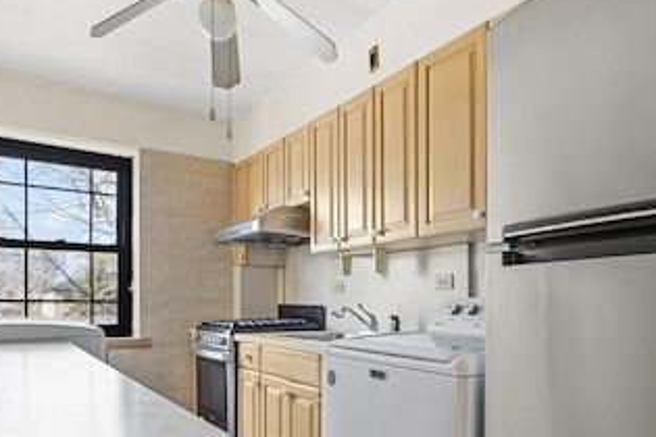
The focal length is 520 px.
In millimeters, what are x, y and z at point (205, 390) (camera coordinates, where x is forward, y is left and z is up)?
(3437, 828, -1182)

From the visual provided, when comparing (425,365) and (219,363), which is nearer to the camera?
(425,365)

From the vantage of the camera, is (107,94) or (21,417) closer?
(21,417)

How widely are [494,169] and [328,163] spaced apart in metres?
1.85

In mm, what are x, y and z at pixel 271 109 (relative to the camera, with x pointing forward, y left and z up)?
(3797, 376, 720)

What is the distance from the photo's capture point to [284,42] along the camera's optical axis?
309cm

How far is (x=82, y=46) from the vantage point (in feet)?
10.3

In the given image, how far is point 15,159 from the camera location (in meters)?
3.63

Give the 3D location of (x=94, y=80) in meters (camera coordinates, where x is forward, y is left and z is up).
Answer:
(3.54, 1.46, 0.83)

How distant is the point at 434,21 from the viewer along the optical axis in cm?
245

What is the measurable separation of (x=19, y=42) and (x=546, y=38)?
2.93 metres

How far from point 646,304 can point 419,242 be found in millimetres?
1678

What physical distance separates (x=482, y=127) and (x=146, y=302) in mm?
2640

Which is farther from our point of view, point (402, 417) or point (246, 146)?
point (246, 146)

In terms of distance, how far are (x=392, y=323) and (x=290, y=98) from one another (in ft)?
5.46

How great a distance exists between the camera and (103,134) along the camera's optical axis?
3712 mm

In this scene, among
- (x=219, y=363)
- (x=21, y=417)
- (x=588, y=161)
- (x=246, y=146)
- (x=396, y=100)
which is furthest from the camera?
(x=246, y=146)

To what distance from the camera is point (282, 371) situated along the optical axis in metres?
2.61

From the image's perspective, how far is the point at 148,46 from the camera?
10.1ft

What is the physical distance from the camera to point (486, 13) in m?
2.20

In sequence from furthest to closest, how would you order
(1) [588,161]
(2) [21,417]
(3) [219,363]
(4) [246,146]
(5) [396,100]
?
(4) [246,146]
(3) [219,363]
(5) [396,100]
(1) [588,161]
(2) [21,417]

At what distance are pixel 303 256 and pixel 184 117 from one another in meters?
1.35

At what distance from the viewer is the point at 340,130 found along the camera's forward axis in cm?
293
